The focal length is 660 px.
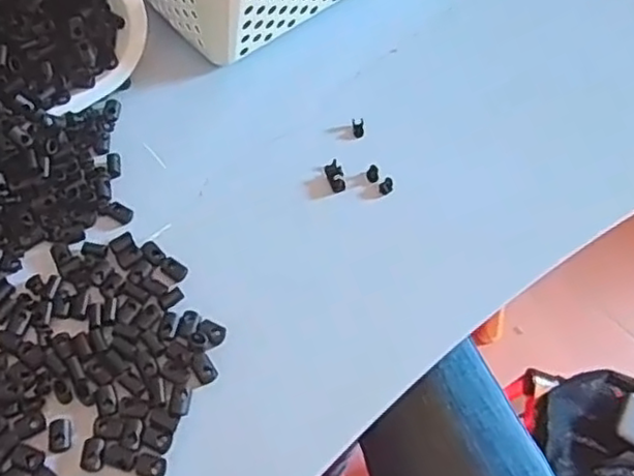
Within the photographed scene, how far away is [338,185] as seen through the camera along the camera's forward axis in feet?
1.425

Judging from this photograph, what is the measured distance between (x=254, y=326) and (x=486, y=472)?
0.193 metres

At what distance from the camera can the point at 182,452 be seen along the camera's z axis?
35.0 centimetres

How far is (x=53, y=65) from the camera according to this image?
401mm

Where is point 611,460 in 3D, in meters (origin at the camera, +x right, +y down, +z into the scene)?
(0.279, 0.209, 0.703)

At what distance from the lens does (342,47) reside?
0.487 metres

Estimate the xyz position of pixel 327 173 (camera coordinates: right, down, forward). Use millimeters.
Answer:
(5, -44, 438)

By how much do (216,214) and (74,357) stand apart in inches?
4.75

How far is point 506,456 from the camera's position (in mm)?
473

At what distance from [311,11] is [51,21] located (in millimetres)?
190

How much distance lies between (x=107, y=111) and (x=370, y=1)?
22.3 cm

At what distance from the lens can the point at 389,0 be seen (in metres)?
0.509

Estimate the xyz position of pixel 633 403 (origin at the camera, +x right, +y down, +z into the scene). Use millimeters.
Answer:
(320, 163, 743)

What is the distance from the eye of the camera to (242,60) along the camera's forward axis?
1.515ft

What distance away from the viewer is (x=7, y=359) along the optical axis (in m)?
0.355

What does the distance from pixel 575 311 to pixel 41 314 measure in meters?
0.952

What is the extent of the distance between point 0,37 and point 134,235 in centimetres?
14.8

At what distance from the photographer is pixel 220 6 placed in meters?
0.402
